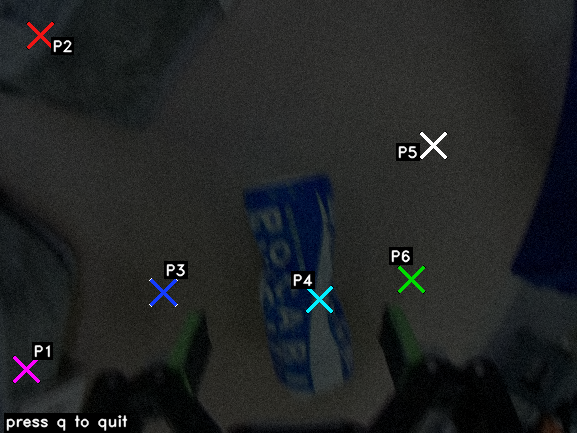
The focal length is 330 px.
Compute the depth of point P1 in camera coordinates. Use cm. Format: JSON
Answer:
{"answer_cm": 13.8}
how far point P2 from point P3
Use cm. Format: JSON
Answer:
{"answer_cm": 17.4}
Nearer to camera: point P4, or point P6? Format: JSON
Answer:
{"answer": "point P4"}
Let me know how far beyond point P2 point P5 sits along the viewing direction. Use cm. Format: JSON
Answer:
{"answer_cm": 13.9}
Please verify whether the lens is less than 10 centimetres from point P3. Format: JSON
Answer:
{"answer": false}
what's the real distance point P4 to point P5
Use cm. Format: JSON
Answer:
{"answer_cm": 14.0}
